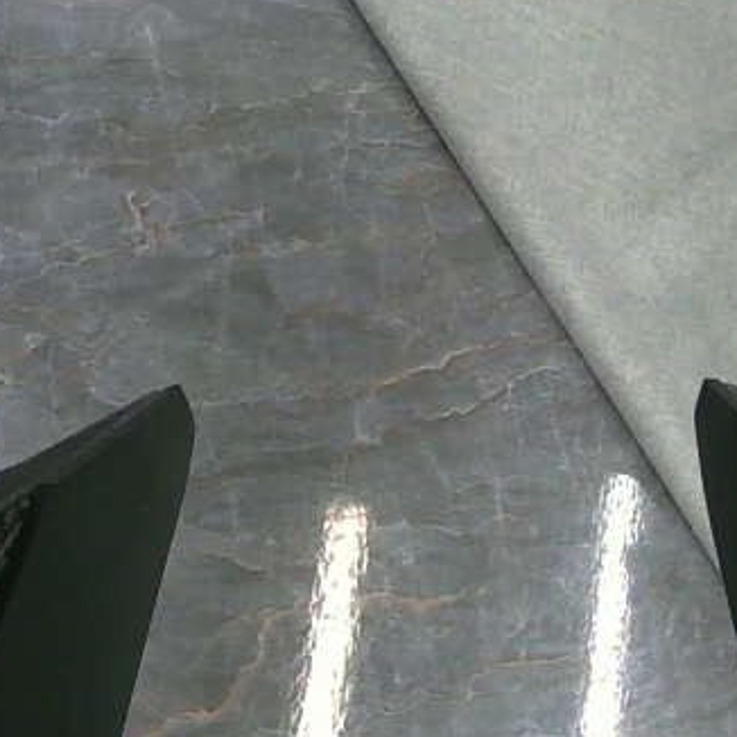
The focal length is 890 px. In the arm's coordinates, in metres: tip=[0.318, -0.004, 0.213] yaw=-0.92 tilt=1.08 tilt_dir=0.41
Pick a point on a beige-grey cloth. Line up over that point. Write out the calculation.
Beige-grey cloth: at (677, 77)
Spot straight below the gripper: (229, 422)
Offset right in the image: about 0.210 m
Offset up in the image: about 0.168 m
Image right, in the arm's axes = (cos(yaw), sin(yaw)) = (cos(-0.92), sin(-0.92)) = (0.606, -0.796)
Image up, in the arm's axes = (-sin(yaw), cos(yaw)) = (0.796, 0.606)
Move = offset right * image right + offset up * image up = 0.210 * (0.606, -0.796) + 0.168 * (0.796, 0.606) = (0.261, -0.065) m
New position = tip + move = (0.318, -0.004) + (0.261, -0.065) = (0.579, -0.069) m
Length of the move = sqrt(0.261^2 + (-0.065)^2) = 0.269 m
Lined up to begin with (within 0.02 m)? 0.269 >= 0.02, so no
